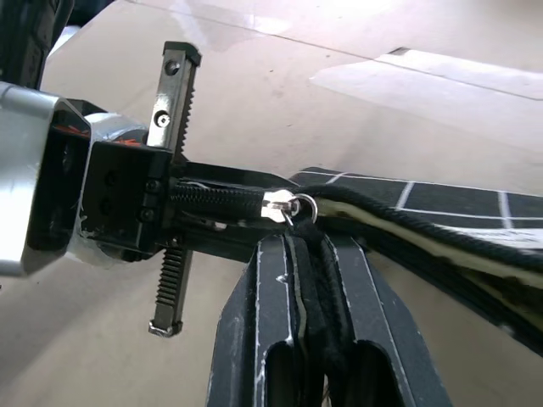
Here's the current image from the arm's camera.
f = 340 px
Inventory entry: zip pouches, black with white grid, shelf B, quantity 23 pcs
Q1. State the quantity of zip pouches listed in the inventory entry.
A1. 23 pcs

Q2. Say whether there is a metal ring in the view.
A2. Yes, there is a small metal ring near the middle of the view.

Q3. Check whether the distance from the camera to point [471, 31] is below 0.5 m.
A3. Yep.

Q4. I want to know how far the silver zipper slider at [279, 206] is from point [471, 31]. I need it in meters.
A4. approx 0.215 m

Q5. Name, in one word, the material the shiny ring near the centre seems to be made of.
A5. Metal

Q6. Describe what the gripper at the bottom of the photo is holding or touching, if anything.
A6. The gripper seems to be holding a strip of dark fabric between its fingers.

